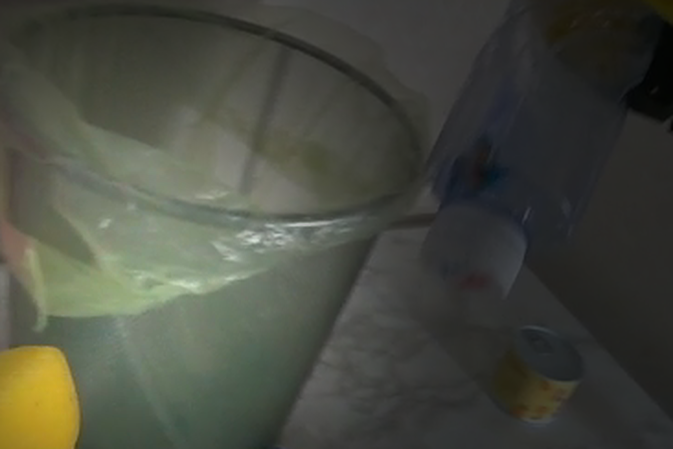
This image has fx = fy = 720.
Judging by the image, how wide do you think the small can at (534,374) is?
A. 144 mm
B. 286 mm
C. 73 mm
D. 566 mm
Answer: C. 73 mm
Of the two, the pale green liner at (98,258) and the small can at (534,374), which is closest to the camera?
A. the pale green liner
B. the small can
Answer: A. the pale green liner
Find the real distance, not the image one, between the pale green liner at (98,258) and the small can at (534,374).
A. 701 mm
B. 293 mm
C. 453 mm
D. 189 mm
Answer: C. 453 mm
